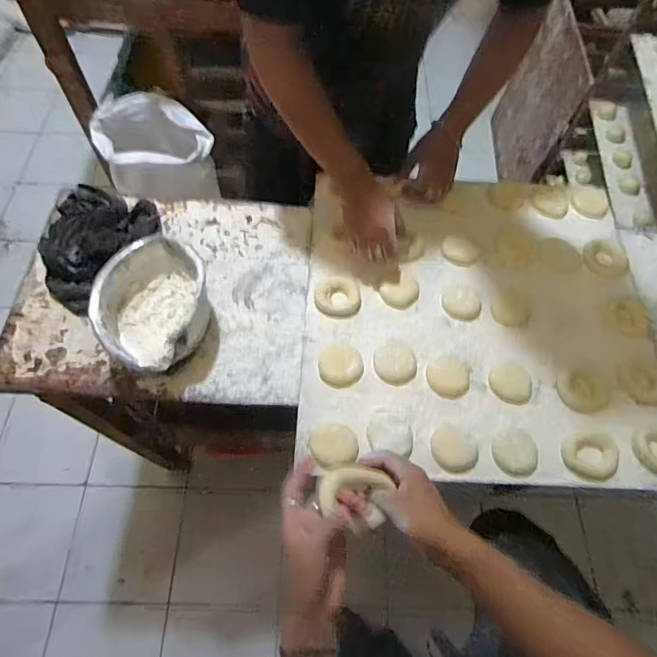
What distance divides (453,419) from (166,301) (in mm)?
490

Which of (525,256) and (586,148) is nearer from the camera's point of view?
(525,256)

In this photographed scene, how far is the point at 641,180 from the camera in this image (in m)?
1.245

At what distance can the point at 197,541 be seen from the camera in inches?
49.86

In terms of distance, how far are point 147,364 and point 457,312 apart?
48.7cm

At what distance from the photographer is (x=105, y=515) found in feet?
4.252

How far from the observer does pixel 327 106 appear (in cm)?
63.5

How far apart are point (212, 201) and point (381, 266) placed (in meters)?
0.345

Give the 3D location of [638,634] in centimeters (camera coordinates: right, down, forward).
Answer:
(85.2, 84.1, 122.5)

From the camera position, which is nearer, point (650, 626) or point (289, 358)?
point (289, 358)

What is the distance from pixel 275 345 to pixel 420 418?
25.0 centimetres

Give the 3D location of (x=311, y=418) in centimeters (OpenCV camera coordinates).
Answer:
(-2.5, 13.2, 65.3)

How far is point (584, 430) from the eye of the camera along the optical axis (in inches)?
25.70

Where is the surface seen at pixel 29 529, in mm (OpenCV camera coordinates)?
(-849, 572, 1267)

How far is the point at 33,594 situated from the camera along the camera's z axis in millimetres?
1198

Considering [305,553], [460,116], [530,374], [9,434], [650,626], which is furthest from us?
[9,434]

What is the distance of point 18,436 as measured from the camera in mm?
1363

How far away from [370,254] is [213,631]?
43.48 inches

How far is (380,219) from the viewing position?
69.0 centimetres

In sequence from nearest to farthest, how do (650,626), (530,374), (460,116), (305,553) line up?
(305,553)
(530,374)
(460,116)
(650,626)

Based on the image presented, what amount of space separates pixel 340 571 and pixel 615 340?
0.578 metres

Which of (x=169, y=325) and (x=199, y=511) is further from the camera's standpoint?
(x=199, y=511)

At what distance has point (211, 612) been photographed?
120.7 centimetres
